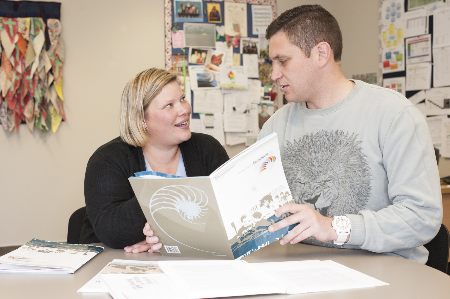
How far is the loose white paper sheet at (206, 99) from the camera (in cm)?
338.1
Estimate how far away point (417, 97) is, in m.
2.74
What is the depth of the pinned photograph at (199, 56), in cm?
333.6
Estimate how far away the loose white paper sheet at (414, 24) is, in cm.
274.2
